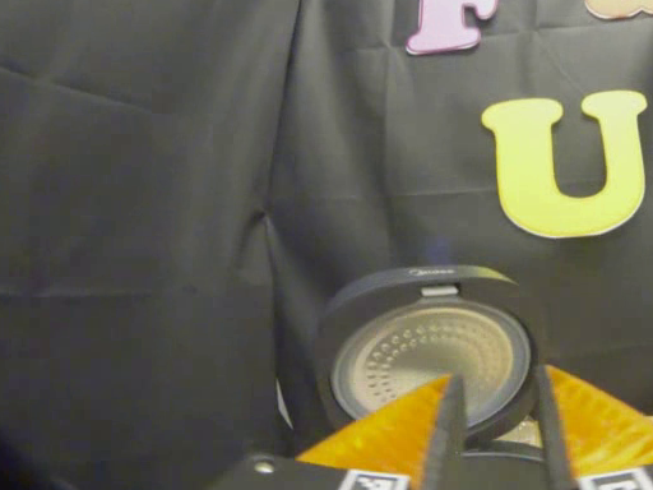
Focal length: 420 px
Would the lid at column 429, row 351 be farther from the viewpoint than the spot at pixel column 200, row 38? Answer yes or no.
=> No
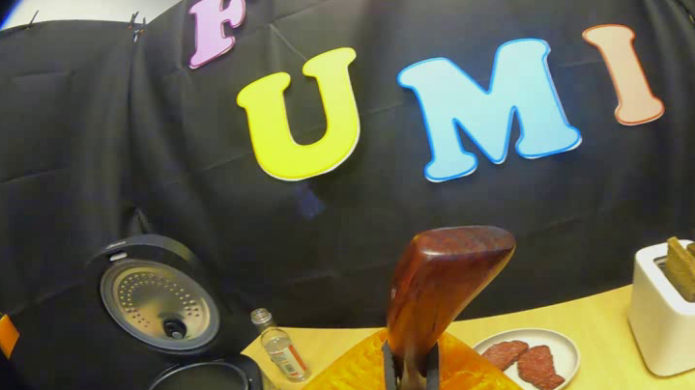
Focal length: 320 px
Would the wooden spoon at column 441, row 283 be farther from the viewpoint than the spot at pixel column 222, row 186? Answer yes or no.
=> No
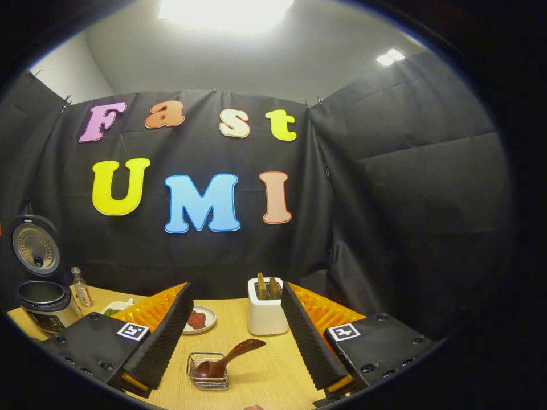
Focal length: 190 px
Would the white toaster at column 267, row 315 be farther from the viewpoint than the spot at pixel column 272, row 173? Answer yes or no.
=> No
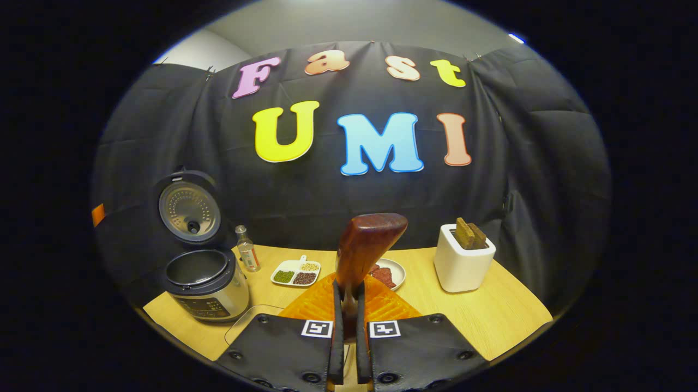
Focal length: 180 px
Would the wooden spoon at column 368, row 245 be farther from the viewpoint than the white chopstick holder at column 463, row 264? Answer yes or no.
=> No
